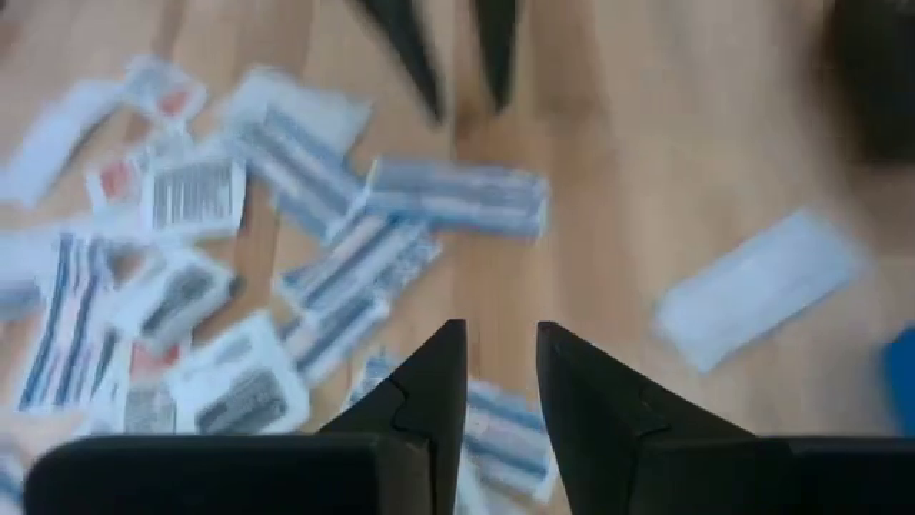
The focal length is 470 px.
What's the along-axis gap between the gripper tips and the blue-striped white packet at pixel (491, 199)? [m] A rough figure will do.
0.12 metres
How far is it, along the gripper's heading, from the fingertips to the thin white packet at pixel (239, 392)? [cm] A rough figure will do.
7 centimetres
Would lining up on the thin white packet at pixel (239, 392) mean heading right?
No
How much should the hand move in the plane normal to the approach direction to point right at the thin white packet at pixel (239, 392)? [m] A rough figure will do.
Left: 0.11 metres; down: 0.07 metres
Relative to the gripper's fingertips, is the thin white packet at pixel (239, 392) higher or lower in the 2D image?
Lower
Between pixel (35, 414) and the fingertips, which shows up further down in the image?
Pixel (35, 414)
